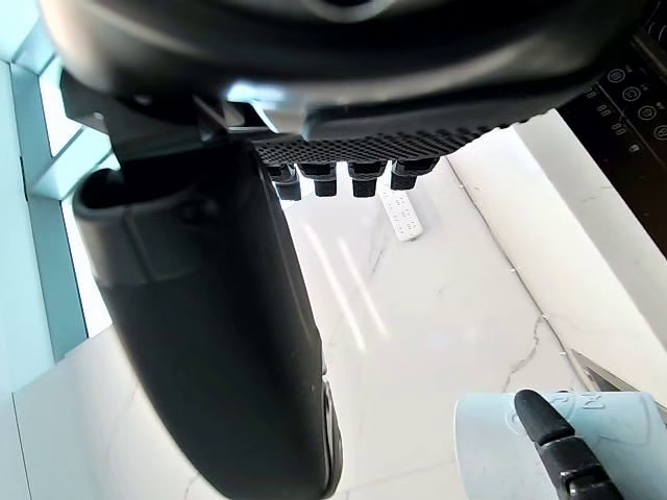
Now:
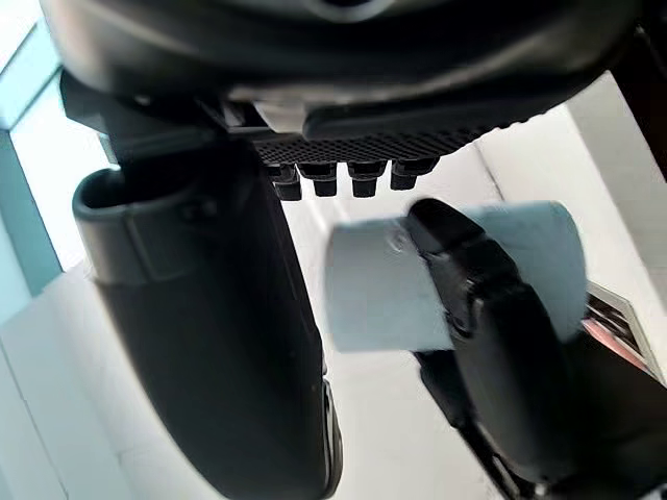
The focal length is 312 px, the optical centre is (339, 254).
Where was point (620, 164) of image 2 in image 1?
[623, 261]
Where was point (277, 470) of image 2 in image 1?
on the gripper
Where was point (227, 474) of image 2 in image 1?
on the gripper
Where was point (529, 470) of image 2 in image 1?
out of view
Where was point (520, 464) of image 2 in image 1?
out of view
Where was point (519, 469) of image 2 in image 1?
out of view
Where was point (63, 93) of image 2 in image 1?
on the gripper
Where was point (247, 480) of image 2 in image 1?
on the gripper
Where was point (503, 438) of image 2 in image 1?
out of view
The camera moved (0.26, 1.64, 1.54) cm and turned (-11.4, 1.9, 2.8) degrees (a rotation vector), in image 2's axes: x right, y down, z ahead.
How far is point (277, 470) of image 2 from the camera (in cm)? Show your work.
Same point in image 1: it moves with the camera, so can't triangulate
Depth by eye ≈ 7.1 cm
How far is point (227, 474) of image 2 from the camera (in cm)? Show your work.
Same point in image 1: it moves with the camera, so can't triangulate
Depth by eye ≈ 6.8 cm
